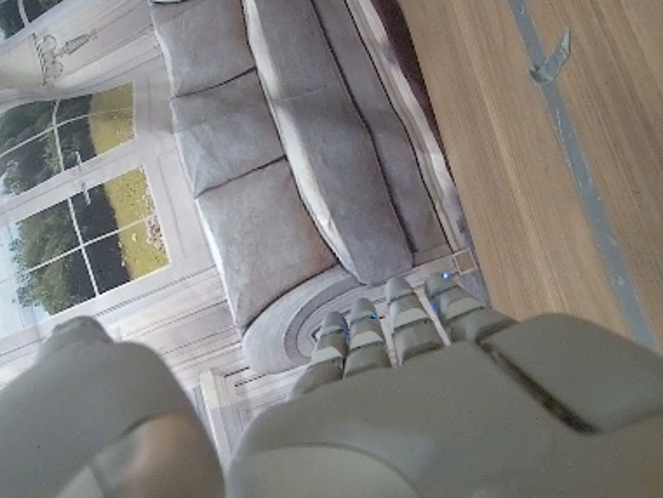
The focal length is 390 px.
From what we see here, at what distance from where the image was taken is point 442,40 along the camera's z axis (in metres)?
0.461

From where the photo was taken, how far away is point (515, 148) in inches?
13.54

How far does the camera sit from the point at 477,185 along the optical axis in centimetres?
45.8

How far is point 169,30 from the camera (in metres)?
0.684

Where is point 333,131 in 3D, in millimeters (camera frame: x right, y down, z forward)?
(-1, -158, 580)

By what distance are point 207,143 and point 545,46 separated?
1.495ft

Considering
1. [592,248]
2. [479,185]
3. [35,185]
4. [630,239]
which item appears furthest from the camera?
[35,185]

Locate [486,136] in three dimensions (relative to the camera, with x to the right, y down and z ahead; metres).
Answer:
(0.150, -0.100, 0.402)

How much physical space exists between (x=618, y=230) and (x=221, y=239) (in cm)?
45.9

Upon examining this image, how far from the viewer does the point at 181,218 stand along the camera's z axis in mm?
572

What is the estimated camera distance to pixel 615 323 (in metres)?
0.262

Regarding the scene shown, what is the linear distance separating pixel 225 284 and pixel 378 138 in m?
0.296

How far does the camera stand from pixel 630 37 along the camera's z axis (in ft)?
0.653

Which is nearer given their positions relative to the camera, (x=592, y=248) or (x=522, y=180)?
(x=592, y=248)

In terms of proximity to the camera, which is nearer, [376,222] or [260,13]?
[376,222]

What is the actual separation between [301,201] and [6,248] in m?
0.494

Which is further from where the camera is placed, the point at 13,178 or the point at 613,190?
the point at 13,178

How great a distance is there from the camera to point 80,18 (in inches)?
28.08

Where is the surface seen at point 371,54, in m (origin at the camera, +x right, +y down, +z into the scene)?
(0.058, -0.275, 0.622)

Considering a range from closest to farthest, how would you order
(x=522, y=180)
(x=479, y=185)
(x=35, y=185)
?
(x=522, y=180), (x=479, y=185), (x=35, y=185)

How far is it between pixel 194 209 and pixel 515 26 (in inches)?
17.54

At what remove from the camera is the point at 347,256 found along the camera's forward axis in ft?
1.775

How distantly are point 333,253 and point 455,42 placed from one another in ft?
0.874
